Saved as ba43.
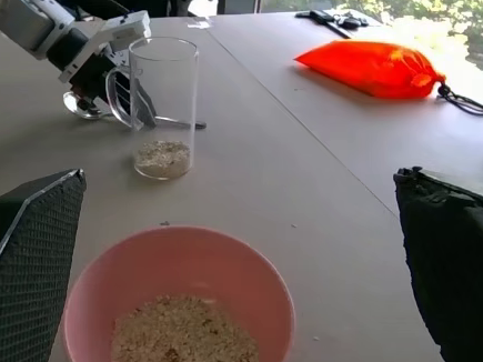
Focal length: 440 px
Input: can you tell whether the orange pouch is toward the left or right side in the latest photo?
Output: right
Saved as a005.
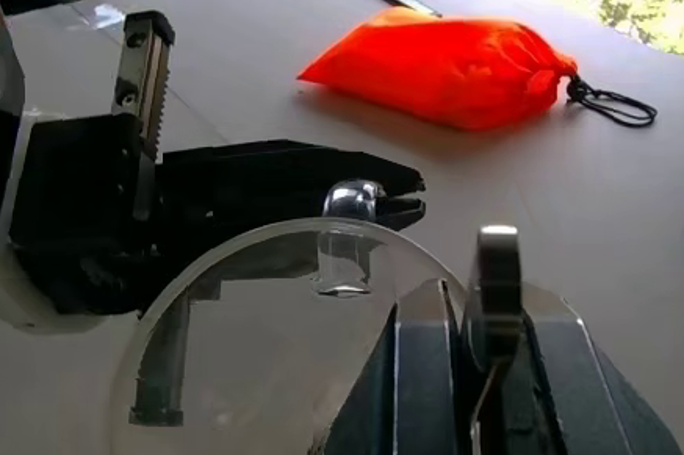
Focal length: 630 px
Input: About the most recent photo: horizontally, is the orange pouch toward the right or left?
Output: right
